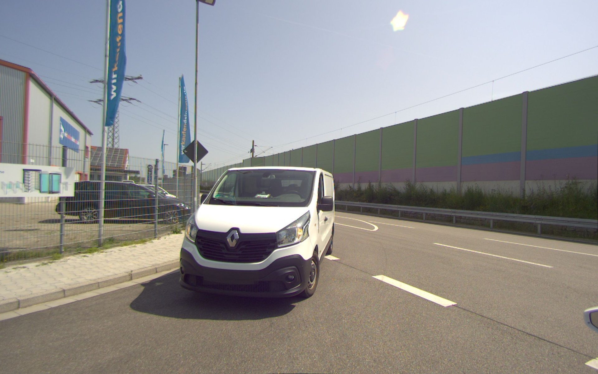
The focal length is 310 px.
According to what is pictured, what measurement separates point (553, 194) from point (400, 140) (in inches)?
437

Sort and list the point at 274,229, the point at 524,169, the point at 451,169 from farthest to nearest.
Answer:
the point at 451,169, the point at 524,169, the point at 274,229

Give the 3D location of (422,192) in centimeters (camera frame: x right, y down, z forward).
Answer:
(824, 18, 2085)

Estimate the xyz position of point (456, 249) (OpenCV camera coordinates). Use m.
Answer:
(3.94, 1.48, 7.81)

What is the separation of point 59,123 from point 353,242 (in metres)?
27.0

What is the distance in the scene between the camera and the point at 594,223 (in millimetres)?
11318

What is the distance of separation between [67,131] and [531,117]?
114 feet

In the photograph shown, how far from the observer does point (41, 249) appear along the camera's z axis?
6.19 metres

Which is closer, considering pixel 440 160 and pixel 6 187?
pixel 6 187

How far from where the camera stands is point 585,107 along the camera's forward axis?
46.5 ft

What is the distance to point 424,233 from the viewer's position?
10535 mm

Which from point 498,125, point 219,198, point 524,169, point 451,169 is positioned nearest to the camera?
point 219,198

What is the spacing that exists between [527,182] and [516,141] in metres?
2.24

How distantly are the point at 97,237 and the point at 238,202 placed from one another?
4365mm

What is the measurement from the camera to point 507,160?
56.2ft

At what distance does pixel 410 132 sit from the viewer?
23456 millimetres

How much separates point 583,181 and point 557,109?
3.56 meters

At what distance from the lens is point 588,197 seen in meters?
13.7

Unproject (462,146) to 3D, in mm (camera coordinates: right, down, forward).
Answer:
(10310, -2612, 19595)

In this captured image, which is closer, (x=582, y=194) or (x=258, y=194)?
(x=258, y=194)

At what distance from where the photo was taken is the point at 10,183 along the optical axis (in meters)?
5.28

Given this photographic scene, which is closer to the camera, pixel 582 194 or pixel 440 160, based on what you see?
pixel 582 194

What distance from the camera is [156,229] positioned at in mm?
9147
